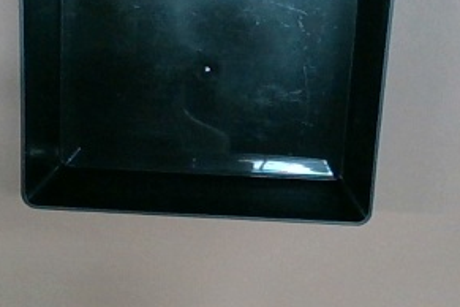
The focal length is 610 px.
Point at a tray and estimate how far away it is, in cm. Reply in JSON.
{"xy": [203, 79], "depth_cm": 64.1}
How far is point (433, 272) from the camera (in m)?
0.674
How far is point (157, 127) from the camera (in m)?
0.653
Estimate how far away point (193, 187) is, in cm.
62.9
